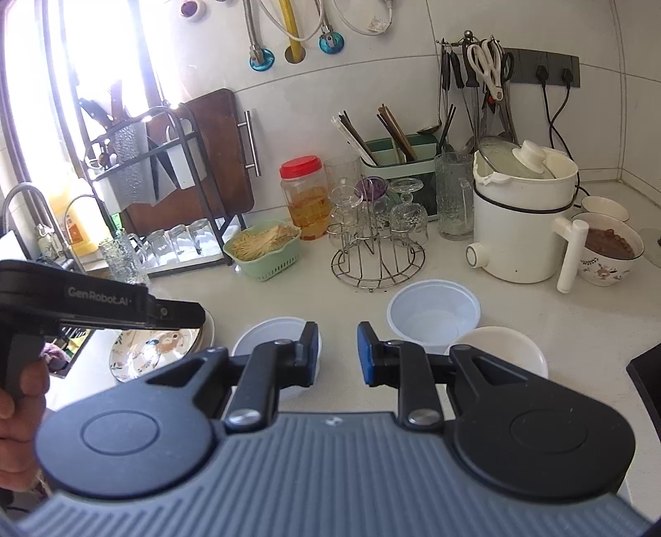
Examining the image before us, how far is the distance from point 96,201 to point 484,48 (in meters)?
0.898

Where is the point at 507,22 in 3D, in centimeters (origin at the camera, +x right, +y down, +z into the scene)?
(40.4, -54.1, 47.1)

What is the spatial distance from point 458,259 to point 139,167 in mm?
669

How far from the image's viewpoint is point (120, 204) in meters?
0.584

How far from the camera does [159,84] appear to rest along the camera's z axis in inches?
23.07

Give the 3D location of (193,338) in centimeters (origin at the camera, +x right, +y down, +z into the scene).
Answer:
(-21.7, 13.1, 42.1)

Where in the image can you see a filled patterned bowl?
(612, 248)

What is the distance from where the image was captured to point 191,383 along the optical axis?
6.5 cm

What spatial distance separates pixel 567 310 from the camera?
13.73 inches

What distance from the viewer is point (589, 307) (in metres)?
0.337

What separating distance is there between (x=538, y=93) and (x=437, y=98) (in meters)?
0.280

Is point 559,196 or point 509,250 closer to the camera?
point 559,196

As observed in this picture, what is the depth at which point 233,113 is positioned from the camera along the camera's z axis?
1.998 feet

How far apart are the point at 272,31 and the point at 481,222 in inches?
22.47

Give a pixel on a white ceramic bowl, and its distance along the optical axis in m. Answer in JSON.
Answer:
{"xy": [504, 347], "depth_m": 0.303}

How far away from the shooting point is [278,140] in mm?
663

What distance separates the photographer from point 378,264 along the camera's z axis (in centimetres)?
54.3

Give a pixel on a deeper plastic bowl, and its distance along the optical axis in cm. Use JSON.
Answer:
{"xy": [434, 310], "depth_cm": 42.3}

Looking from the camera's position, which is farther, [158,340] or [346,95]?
[346,95]

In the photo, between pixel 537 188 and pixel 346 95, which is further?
pixel 346 95

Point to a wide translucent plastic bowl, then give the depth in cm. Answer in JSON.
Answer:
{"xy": [273, 331], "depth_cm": 41.0}
